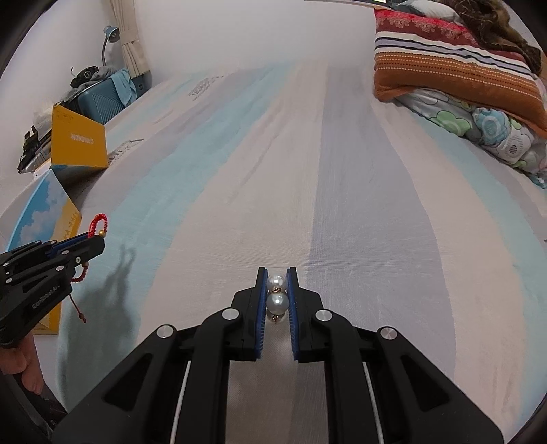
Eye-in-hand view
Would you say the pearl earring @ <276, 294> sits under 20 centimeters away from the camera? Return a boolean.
true
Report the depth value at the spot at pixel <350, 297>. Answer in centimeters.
Roughly 16.7 centimeters from the viewpoint.
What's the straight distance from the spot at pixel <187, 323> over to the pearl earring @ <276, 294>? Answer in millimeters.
That's roughly 102 millimeters.
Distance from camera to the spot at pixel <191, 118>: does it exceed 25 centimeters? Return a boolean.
true
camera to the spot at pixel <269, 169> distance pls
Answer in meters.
Roughly 0.302 meters from the viewpoint.
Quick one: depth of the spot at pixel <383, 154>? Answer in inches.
Roughly 13.0 inches.
